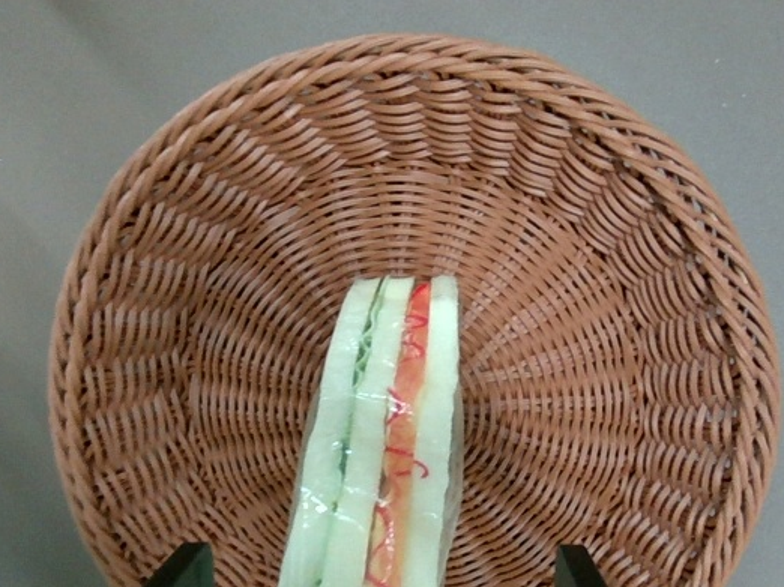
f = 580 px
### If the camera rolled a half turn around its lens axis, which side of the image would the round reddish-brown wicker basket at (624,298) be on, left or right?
left

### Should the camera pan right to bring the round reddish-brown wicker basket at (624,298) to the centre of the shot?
yes

